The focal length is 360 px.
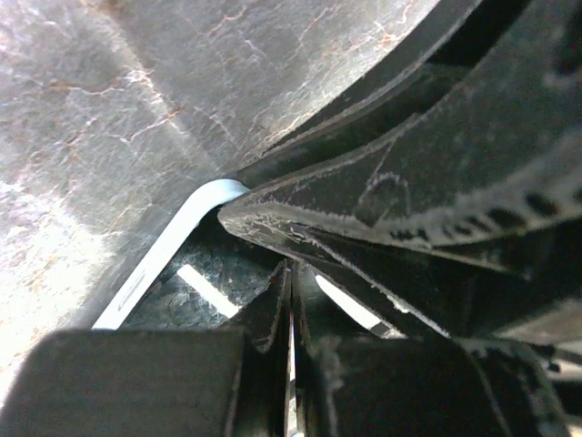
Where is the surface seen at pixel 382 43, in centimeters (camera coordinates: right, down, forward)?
(2.9, -6.0, 12.0)

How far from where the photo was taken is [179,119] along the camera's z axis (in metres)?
0.10

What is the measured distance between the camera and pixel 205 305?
14.8 centimetres

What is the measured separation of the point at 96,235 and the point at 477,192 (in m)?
0.12

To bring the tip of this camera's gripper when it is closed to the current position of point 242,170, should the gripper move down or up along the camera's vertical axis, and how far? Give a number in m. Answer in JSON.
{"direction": "up", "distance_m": 0.035}

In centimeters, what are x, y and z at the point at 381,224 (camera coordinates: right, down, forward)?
(1.2, 0.1, 4.8)

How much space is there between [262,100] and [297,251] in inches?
1.93

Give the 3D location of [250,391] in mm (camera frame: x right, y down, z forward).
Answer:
(-6, 22, 46)

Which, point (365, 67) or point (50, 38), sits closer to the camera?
point (50, 38)

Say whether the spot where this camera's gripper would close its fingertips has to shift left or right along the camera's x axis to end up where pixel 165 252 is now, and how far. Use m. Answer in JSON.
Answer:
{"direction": "left", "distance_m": 0.045}

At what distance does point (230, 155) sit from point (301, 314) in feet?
0.20

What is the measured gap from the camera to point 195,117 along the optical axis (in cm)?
10.7

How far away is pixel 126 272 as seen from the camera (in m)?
0.13

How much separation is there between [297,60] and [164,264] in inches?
3.32

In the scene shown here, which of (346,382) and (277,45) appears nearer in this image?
(346,382)

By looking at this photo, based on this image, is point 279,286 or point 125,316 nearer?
point 279,286

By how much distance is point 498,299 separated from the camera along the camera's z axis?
0.06 meters

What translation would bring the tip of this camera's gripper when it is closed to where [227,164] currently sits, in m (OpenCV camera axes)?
(-0.022, -0.038, -0.027)

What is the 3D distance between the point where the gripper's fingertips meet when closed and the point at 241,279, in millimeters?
22

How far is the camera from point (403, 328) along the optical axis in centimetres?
9.3

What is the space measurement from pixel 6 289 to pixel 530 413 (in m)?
0.14

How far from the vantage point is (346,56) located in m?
0.12

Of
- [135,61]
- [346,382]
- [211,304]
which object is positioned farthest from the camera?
[211,304]

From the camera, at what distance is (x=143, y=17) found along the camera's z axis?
3.38 inches

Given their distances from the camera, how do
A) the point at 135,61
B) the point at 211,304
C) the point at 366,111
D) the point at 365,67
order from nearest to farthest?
the point at 366,111 → the point at 135,61 → the point at 365,67 → the point at 211,304

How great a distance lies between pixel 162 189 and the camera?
0.12 meters

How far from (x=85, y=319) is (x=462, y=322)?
0.13 m
